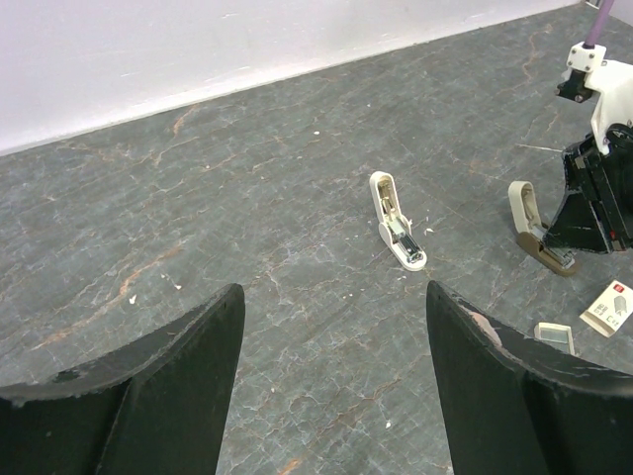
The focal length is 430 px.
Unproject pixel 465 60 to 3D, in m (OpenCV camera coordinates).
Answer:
(0.249, -0.295, 0.699)

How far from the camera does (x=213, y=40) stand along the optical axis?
2.125 ft

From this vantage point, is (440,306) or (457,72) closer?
(440,306)

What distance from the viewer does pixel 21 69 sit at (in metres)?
0.588

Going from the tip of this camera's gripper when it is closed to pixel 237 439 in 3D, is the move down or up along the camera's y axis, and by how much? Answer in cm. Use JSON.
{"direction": "down", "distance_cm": 15.3}

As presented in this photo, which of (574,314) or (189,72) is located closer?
(574,314)

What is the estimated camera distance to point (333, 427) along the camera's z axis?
1.196ft

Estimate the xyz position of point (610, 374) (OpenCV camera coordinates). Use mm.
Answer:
(51, 24, 71)

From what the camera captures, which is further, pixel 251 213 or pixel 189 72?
pixel 189 72

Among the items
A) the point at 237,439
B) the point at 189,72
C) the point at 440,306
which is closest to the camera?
the point at 440,306

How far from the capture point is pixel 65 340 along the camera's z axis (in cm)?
43.5

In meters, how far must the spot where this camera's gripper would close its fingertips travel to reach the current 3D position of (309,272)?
0.315

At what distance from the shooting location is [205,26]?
0.631 m

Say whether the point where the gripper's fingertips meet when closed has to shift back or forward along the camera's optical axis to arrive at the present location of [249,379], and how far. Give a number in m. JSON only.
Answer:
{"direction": "forward", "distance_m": 0.247}

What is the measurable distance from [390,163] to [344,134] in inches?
3.39

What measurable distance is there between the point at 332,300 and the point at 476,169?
0.263 m

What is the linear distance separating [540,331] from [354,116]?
1.272 ft

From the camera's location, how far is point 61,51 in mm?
589

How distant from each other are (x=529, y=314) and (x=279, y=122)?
42.0 centimetres

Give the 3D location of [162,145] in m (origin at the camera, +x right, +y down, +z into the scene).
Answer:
(-0.215, -0.128, 0.610)

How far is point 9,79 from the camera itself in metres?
0.590

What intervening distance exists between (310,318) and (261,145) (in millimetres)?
275

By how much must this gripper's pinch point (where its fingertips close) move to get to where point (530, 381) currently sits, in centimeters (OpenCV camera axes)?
(2.9, 0.5, -8.1)

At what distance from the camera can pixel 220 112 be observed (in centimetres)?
65.1

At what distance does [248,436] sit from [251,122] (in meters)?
0.433

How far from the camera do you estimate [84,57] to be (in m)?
0.603

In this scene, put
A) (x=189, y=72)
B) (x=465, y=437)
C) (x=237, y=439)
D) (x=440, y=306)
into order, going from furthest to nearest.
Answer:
(x=189, y=72) → (x=237, y=439) → (x=440, y=306) → (x=465, y=437)
